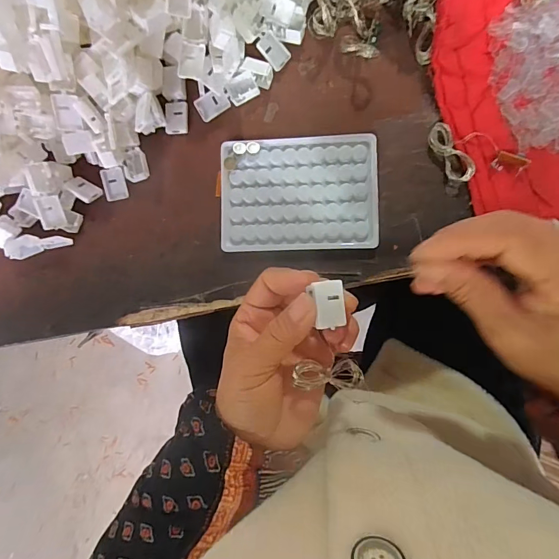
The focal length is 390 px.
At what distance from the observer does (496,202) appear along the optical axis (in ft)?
1.00

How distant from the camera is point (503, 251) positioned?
0.18 meters

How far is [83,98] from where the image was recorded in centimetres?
30.9

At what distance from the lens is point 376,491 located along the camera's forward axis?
0.21 meters

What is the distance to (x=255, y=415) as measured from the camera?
9.54 inches

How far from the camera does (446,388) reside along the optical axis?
16.23 inches

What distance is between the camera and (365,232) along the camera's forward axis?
31.9cm

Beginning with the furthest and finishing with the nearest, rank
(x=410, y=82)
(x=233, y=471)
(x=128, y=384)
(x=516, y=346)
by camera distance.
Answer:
(x=128, y=384) > (x=410, y=82) > (x=233, y=471) > (x=516, y=346)

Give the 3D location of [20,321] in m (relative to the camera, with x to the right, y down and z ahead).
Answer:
(-0.234, 0.038, 0.356)

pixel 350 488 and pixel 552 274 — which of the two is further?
pixel 350 488

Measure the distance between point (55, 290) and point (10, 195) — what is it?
0.09 metres

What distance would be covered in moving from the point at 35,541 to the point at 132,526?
114.1cm

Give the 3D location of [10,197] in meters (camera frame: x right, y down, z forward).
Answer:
(-0.241, -0.073, 0.352)

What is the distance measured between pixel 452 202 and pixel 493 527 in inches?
8.96

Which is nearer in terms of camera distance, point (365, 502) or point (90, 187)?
point (365, 502)

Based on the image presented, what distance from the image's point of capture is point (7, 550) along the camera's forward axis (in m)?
1.11

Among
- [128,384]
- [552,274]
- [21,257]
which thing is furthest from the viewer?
[128,384]

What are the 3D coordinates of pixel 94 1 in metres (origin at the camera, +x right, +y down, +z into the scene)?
(-0.123, -0.185, 0.260)

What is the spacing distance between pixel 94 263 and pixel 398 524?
303mm

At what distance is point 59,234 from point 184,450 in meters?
0.22

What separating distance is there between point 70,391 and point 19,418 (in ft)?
0.60

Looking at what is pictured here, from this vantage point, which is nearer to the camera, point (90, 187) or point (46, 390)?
point (90, 187)

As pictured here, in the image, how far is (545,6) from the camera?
0.993 ft
